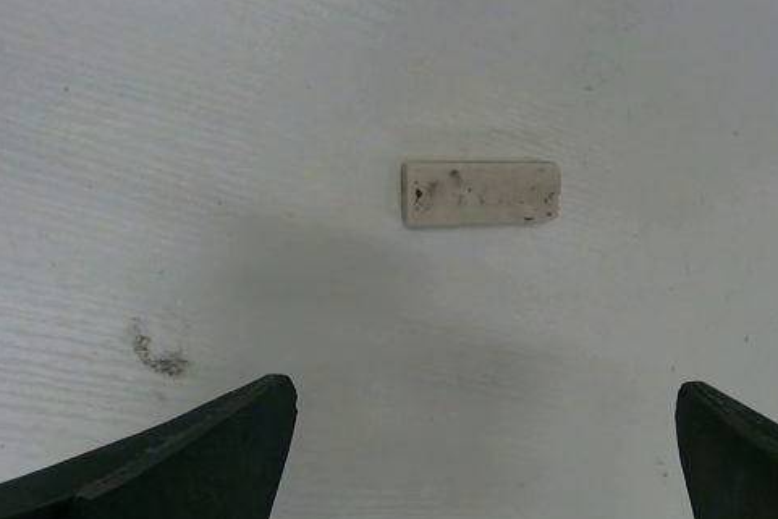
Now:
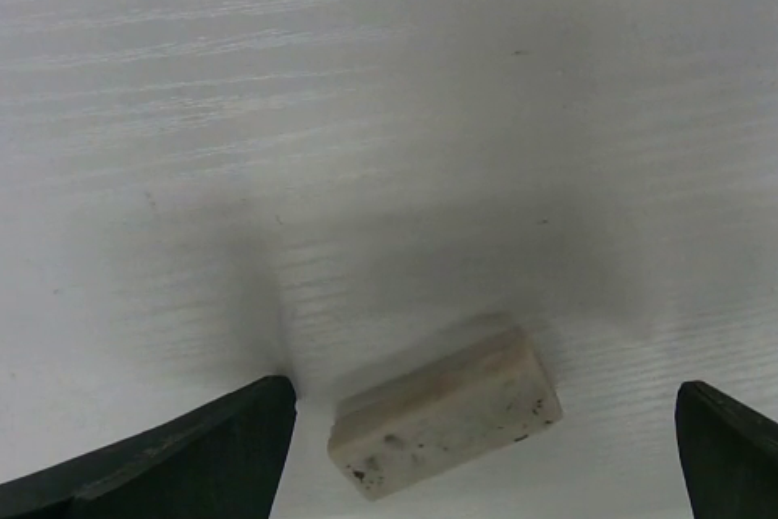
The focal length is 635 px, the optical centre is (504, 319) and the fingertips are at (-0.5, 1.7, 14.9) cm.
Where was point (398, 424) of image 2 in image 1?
[463, 165]
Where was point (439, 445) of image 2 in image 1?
[480, 196]
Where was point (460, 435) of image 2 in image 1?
[495, 195]
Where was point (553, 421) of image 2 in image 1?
[552, 215]
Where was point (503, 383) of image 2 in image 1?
[538, 169]
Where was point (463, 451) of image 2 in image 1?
[491, 210]
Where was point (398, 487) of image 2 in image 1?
[436, 222]
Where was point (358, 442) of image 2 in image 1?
[432, 165]
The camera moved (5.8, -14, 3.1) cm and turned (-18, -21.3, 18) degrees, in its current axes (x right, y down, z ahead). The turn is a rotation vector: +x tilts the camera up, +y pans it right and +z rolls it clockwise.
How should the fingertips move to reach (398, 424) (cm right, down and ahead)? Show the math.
Same point in image 1: (463, 165)
Lens distortion: small
Without the rotation = (463, 165) rotated by (18, 21.3, -18) degrees = (624, -96)
Parallax in y = -96 - 424 = -520 px
Pixels from centre = -96 - 319 = -415 px
Depth = (focal length × move down - pixels from centre × move ahead) / parallax = (635 × (-14) - (-415) × 3.1) / (-520) = (-8890 - (-1286.5)) / (-520) = -7603.5 / (-520) = 14.6 cm
Right of the camera = (x - centre x) × depth / focal length = (398 - 504) × 14.6 / 635 = -2.4 cm
Down from the camera = (y - centre y) × depth / focal length = (424 - 319) × 14.6 / 635 = 2.4 cm
Offset = (right, down, depth) - fingertips = (-2.4, 2.4, 14.6) - (-0.5, 1.7, 14.9) = (-1.9, 0.7, -0.3) cm
Would the fingertips close on that exact spot? yes
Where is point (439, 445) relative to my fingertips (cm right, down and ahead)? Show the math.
Same point in image 1: (480, 196)
Lens distortion: small
Without the rotation = (480, 196) rotated by (18, 21.3, -18) degrees = (654, -68)
Parallax in y = -68 - 445 = -513 px
Pixels from centre = -68 - 319 = -387 px
Depth = (focal length × move down - pixels from centre × move ahead) / parallax = (635 × (-14) - (-387) × 3.1) / (-513) = (-8890 - (-1199.7)) / (-513) = -7690.3 / (-513) = 15.0 cm
Right of the camera = (x - centre x) × depth / focal length = (439 - 504) × 15.0 / 635 = -1.5 cm
Down from the camera = (y - centre y) × depth / focal length = (445 - 319) × 15.0 / 635 = 3.0 cm
Offset = (right, down, depth) - fingertips = (-1.5, 3.0, 15.0) - (-0.5, 1.7, 14.9) = (-1.0, 1.3, 0.1) cm
Would the fingertips close on that exact spot? yes
